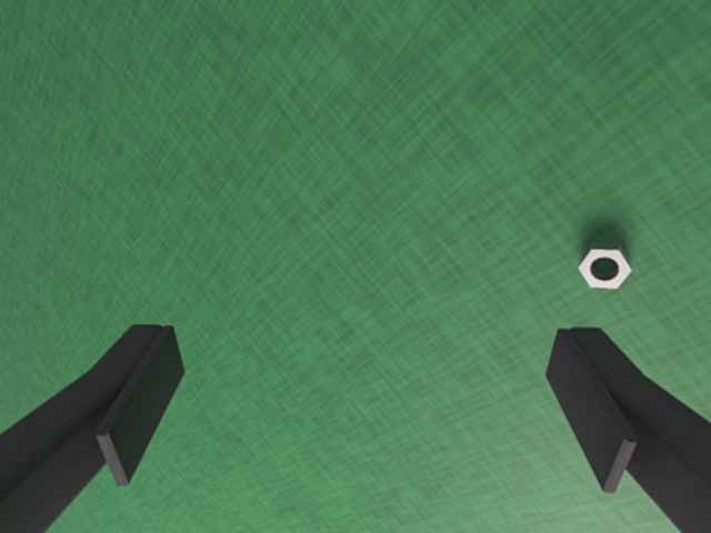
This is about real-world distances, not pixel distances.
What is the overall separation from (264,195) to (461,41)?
0.11 metres

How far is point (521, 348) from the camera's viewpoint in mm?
175

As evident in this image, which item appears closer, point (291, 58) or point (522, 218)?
point (522, 218)

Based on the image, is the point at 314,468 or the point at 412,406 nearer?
the point at 412,406

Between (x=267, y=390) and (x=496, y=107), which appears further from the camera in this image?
(x=267, y=390)

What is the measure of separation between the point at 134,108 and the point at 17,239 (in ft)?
0.65

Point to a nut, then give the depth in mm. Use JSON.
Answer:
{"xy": [604, 278], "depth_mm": 147}

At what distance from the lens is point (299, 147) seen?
0.19 metres

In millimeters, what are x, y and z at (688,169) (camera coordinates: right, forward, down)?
(96, 130, -28)

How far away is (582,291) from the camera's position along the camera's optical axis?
156 mm

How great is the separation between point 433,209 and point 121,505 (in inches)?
17.88

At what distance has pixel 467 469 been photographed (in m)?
0.21

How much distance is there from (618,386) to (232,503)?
31.9cm

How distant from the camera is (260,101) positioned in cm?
19.4

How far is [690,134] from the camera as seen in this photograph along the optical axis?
12.7 cm

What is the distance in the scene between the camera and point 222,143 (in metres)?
0.21

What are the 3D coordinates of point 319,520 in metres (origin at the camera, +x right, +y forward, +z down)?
(-0.023, 0.284, 0.160)

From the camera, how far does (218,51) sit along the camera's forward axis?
195mm
